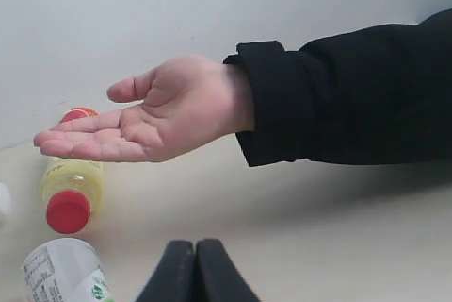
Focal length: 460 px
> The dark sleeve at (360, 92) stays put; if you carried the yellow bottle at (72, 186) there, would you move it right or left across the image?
Right.
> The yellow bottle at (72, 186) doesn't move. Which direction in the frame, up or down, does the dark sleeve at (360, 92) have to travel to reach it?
Down.
